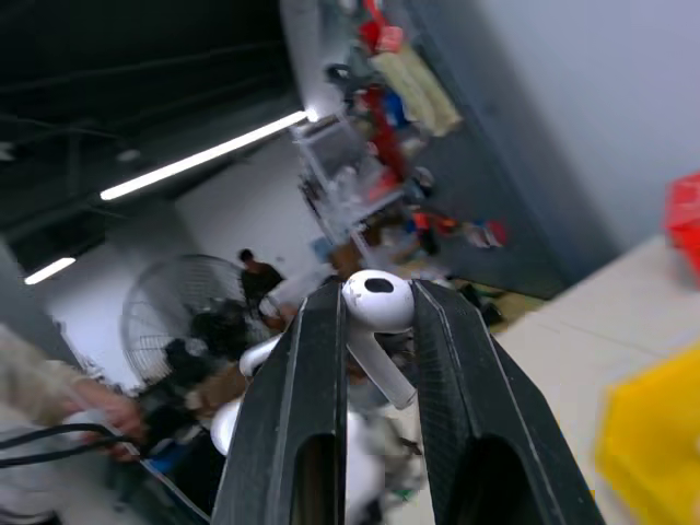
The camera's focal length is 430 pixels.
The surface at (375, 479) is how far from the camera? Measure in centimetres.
21.4 cm
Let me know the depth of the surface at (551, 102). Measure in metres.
0.970 m
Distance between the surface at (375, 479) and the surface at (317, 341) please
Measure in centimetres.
17.2 cm
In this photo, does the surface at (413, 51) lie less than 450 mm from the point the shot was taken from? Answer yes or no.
No
